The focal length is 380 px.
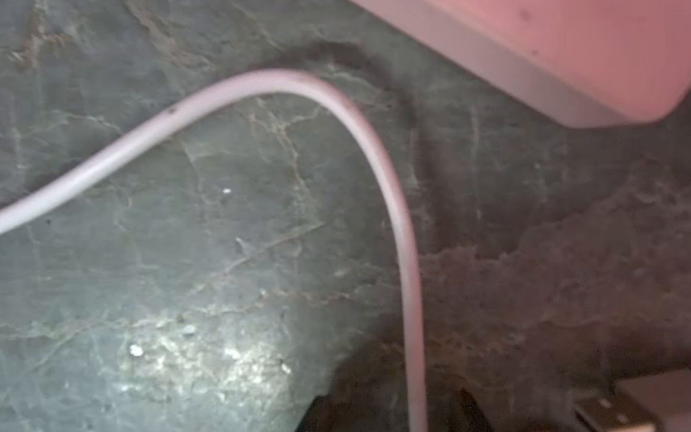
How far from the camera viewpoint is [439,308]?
96 millimetres

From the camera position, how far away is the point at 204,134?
0.098m

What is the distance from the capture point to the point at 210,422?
0.348 feet

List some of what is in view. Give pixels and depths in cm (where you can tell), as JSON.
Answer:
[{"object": "thin white cable", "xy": [260, 88]}, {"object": "loose USB-A plug", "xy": [620, 422], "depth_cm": 8.0}]

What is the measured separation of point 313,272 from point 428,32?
5.9cm

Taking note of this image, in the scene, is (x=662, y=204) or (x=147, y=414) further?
(x=147, y=414)

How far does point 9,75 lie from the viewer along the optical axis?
0.101 meters

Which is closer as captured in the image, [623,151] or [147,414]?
[623,151]

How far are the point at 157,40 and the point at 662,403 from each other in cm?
14.3

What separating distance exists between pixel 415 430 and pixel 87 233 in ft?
0.302

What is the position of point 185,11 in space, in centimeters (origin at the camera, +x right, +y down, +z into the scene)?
(-3.8, -4.6, 9.5)

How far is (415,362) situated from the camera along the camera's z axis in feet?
0.290

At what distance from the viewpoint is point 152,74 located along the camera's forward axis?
9.8cm

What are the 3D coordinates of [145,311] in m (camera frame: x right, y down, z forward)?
(-0.050, 0.022, 0.104)

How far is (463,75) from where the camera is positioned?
0.089 meters

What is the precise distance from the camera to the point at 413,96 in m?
0.091

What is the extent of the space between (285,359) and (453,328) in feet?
0.144
